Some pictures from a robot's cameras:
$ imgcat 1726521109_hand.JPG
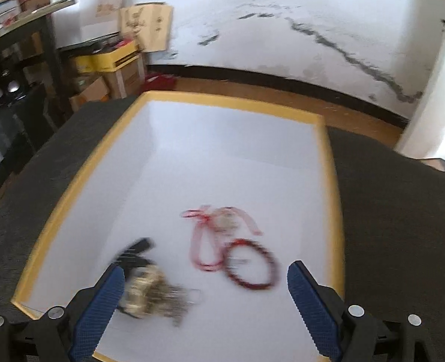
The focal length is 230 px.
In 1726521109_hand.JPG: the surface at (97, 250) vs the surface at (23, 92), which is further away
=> The surface at (23, 92)
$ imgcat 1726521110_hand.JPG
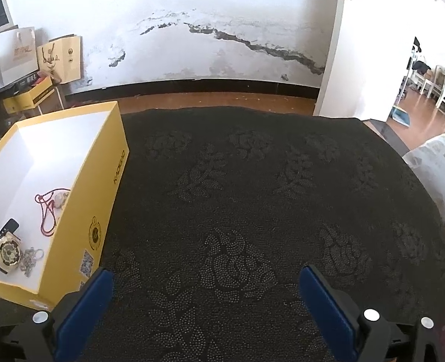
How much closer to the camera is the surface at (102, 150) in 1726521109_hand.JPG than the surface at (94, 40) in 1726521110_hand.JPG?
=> 38.5 inches
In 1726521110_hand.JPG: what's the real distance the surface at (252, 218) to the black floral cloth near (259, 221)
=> 0.4 inches
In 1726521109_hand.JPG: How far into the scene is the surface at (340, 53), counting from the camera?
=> 48.1 inches
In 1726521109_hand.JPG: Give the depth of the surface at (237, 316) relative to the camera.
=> 8.4 inches
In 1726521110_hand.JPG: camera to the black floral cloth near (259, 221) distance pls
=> 12.5 inches
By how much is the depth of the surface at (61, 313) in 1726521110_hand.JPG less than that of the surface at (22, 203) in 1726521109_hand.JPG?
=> 8.8 inches
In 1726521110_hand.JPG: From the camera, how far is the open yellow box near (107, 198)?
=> 11.5 inches
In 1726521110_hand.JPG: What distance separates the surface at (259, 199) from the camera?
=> 13.6 inches
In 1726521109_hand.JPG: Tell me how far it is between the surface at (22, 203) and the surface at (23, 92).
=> 28.8 inches
